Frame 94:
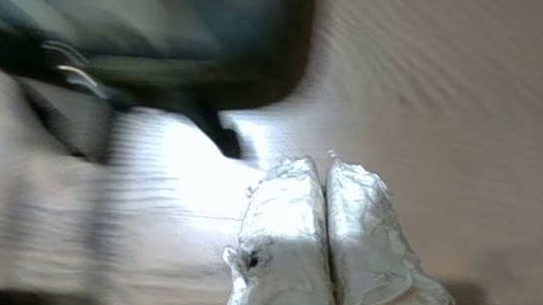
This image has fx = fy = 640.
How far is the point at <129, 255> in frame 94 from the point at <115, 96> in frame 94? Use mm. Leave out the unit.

164

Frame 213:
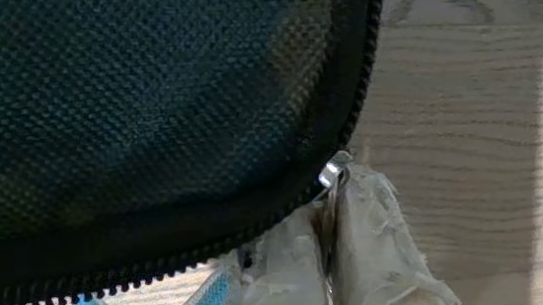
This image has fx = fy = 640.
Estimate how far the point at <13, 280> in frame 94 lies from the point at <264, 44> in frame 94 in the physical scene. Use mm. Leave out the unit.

380

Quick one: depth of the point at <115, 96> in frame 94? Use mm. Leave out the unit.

642

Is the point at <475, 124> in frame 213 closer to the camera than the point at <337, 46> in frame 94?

Yes.

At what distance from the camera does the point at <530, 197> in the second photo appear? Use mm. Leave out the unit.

328

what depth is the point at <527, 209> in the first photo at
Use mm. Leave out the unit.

645

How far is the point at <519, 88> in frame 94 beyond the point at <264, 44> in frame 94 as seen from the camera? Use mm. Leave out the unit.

148

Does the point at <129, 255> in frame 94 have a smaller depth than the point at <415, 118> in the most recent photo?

No.

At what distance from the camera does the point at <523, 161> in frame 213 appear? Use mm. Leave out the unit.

318

